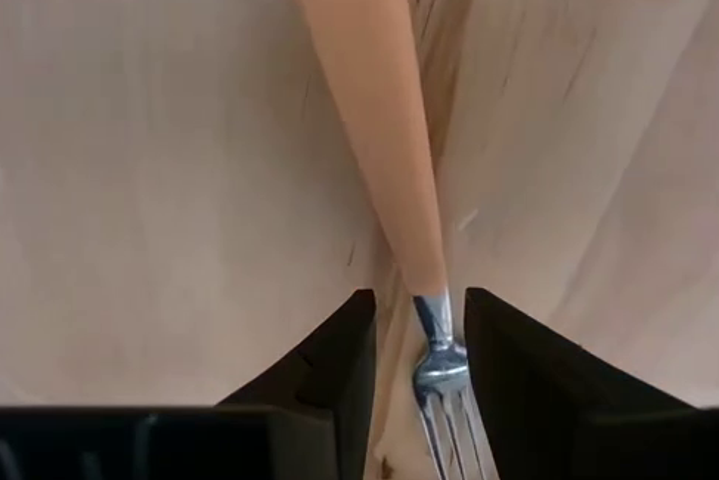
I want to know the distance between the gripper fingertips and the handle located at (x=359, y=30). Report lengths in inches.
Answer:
About 2.4 in from the handle located at (x=359, y=30).
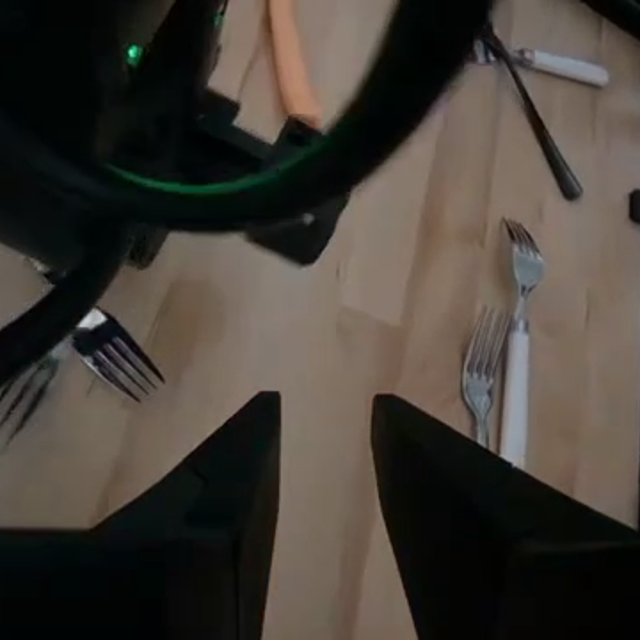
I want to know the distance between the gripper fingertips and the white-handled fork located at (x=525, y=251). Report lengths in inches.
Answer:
About 12.7 in from the white-handled fork located at (x=525, y=251).
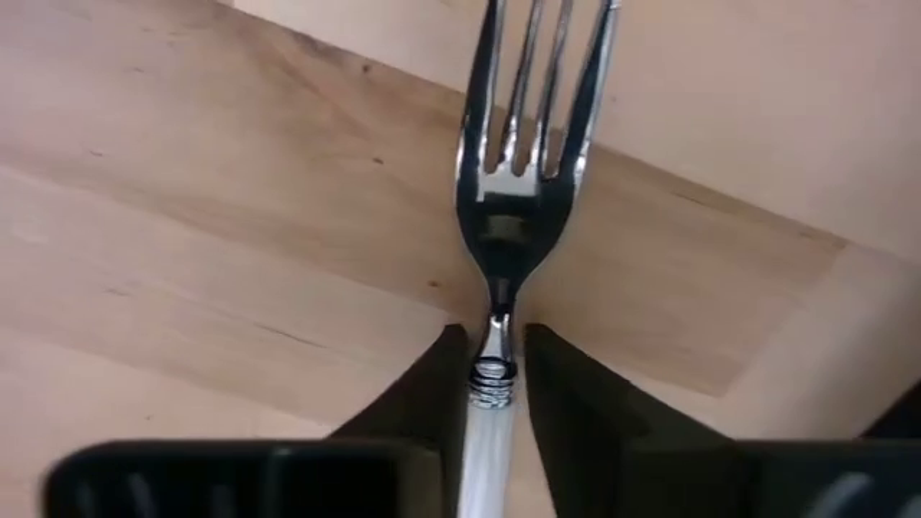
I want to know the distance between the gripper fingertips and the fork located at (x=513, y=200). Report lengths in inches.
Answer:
About 1.7 in from the fork located at (x=513, y=200).
